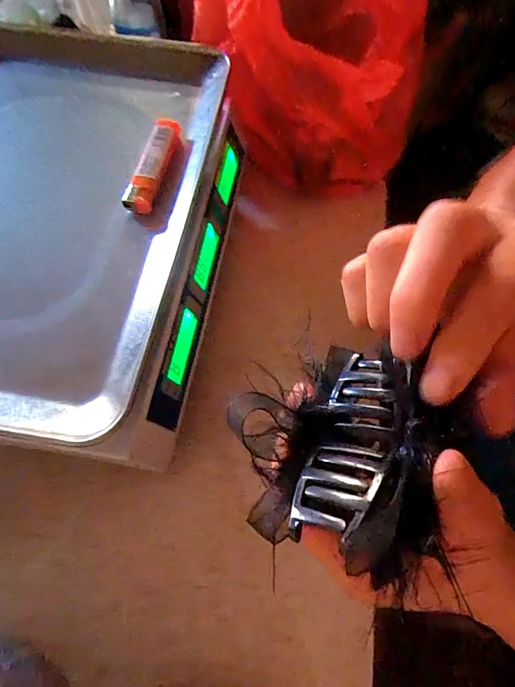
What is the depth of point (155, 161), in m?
0.262
